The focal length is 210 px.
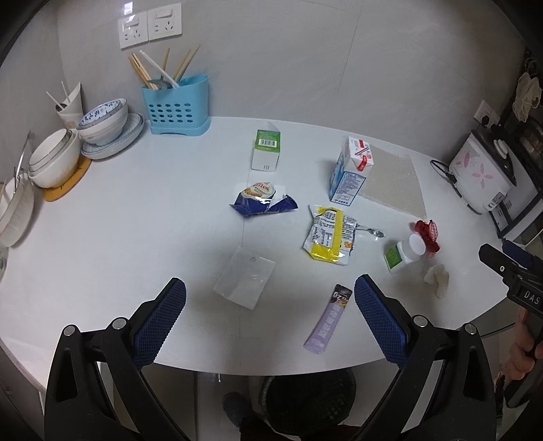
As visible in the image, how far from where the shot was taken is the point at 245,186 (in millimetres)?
365

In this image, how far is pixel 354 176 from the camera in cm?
31.3

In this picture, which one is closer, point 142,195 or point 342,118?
point 142,195

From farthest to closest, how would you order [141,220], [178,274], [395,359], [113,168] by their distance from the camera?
1. [113,168]
2. [141,220]
3. [178,274]
4. [395,359]

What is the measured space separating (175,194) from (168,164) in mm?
88

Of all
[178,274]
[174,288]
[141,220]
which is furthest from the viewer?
[141,220]

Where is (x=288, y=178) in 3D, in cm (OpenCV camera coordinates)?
(3.6, -8.5, 38.9)

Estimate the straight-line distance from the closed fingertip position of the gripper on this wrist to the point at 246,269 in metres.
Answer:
0.157

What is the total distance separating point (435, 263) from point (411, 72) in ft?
1.531

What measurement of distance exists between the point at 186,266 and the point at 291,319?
0.159m

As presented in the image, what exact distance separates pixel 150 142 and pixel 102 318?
1.295 ft

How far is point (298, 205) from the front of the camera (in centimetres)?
35.4

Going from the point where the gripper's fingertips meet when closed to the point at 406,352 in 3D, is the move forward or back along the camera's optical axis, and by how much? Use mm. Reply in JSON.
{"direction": "back", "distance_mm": 77}

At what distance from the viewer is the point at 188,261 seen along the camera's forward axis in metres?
0.277

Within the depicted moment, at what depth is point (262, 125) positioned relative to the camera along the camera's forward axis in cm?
48.6

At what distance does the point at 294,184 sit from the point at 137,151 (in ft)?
1.208

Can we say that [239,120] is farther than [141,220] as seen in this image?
Yes

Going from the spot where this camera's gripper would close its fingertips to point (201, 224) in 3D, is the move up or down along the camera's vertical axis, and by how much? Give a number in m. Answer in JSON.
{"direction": "up", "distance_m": 0.032}

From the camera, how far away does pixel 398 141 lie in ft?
1.731

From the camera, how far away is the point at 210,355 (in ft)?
0.698

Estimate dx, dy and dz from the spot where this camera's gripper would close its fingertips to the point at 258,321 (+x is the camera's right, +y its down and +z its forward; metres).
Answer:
(-0.015, 0.090, 0.114)

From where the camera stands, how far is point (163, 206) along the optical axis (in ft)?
1.063

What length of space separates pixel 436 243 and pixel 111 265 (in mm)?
593

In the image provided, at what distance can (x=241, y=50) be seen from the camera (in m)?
0.339

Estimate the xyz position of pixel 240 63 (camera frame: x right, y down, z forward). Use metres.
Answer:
(-0.067, -0.359, 0.368)

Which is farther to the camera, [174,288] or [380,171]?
[380,171]

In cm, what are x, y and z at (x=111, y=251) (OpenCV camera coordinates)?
(-25.5, 4.7, 26.4)
